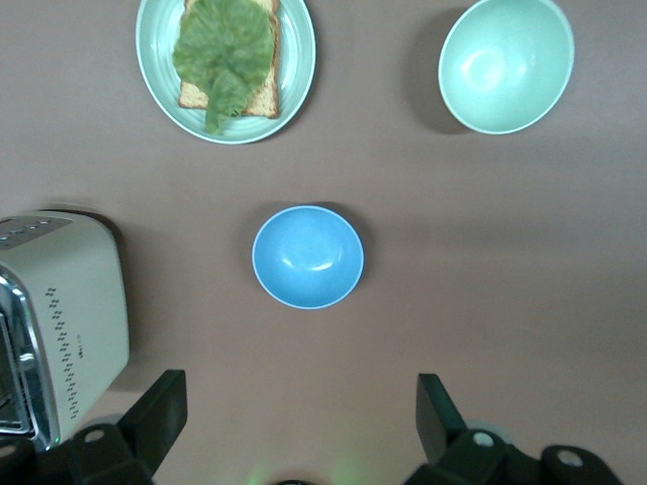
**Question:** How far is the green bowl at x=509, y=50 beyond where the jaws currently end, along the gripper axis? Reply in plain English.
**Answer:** Looks like 29.0 cm.

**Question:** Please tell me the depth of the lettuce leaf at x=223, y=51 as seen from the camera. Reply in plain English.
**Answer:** 42.5 cm, roughly.

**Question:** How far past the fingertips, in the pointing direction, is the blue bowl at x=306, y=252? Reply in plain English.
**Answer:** I'd say 36.0 cm.

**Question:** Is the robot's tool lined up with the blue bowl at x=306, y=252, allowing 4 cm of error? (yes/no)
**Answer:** yes

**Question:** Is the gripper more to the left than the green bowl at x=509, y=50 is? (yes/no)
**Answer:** yes

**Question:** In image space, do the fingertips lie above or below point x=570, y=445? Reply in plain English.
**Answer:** The fingertips appear above point x=570, y=445 in the photo.

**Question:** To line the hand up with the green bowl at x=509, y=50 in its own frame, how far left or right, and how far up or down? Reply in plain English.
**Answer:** It's 21.2 cm right and 25.6 cm up in the gripper's frame.

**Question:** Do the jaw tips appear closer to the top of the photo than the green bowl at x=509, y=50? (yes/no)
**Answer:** No.

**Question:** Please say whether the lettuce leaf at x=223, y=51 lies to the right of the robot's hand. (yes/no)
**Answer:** no

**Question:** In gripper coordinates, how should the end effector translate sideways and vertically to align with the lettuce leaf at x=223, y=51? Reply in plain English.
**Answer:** Move 10.2 cm left and 25.2 cm up.

